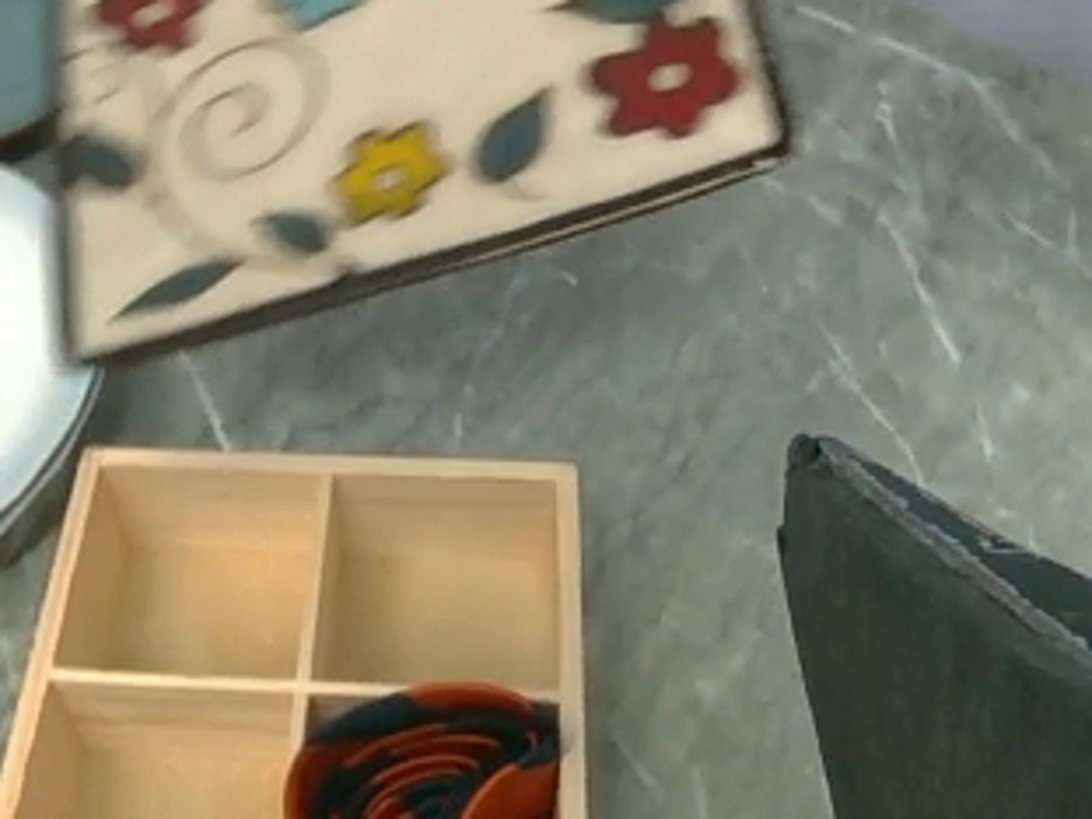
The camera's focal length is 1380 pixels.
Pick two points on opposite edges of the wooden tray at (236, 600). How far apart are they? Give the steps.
Physical size ≈ 15.9 cm
Opposite edges: (3, 780), (587, 801)
Apparent size = √((587 - 3)² + (801 - 780)²) = 584 px
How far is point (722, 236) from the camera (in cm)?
57.9
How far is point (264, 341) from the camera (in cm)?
54.1
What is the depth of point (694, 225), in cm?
58.4
